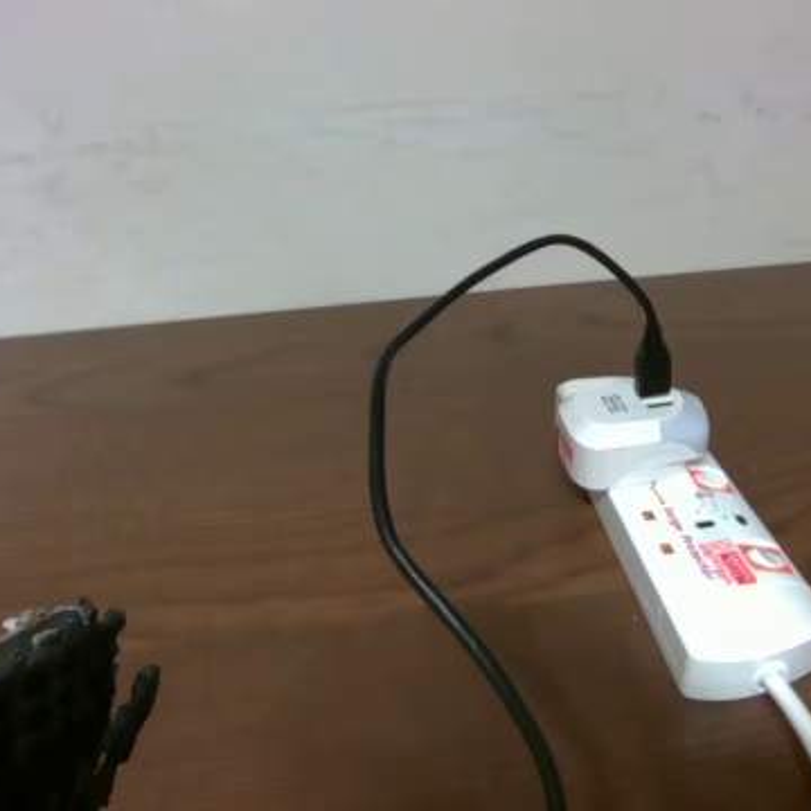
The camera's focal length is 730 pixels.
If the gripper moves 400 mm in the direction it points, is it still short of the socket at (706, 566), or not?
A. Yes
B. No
B
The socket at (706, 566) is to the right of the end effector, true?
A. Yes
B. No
A
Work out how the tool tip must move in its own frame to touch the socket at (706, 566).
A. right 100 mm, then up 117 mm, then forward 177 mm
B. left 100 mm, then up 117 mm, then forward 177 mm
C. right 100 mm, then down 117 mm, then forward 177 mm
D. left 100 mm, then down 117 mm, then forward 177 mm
C
